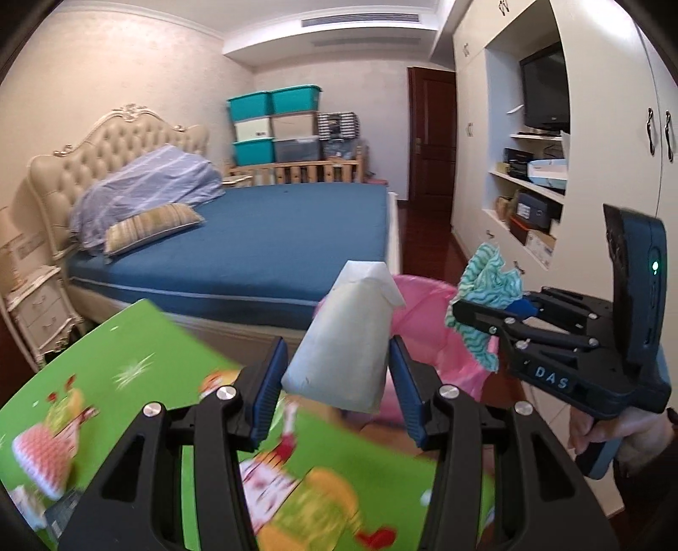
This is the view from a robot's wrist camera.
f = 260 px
Point column 491, row 83 has a depth from the camera of 119.9 centimeters.
Relative to the camera, point column 323, row 197 sits at a depth of 156.9 centimeters.
The estimated depth of point column 513, row 90 from the camera is 115.8 centimeters.
The range from the camera to point column 233, row 80 is 270.2 centimeters.
Point column 531, row 220 lies at roughly 104.3 centimeters from the camera.
The distance from the camera to point column 560, row 316 is 14.4 centimeters.
Relative to the camera, point column 229, row 146 sits at a depth of 293.1 centimeters.
